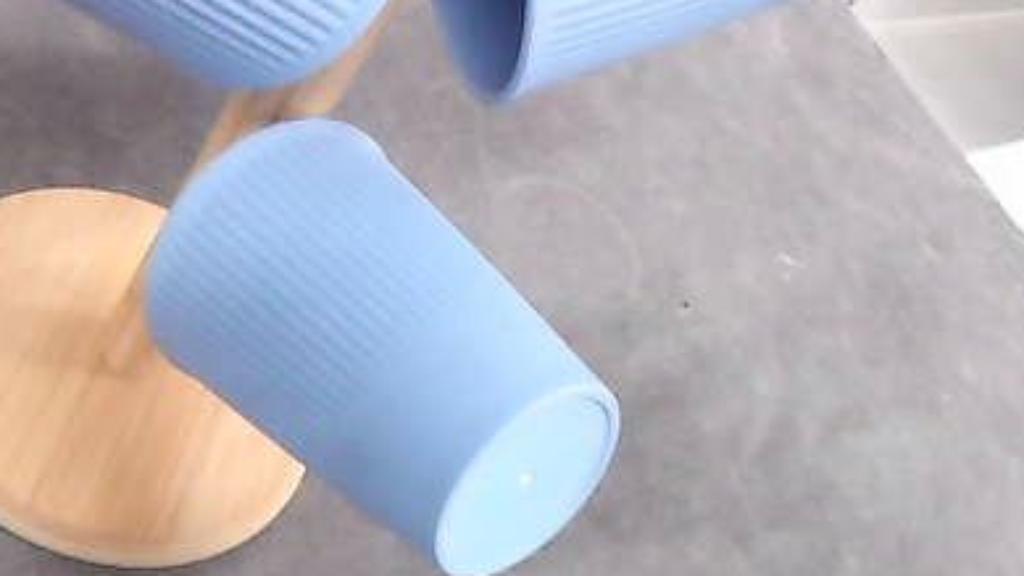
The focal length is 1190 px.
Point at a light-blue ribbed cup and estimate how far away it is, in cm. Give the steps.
Location: (311, 288)
Edge pixels: (198, 177), (554, 532)
Size in pixels = √((554 − 198)² + (532 − 177)²) = 503 px
True size ≈ 12.1 cm
Distance = focal length × true size ÷ size in pixels = 1190 × 12.1 ÷ 503 = 28.6 cm
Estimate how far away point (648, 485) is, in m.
0.529
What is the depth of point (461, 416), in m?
0.252
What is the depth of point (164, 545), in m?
0.391
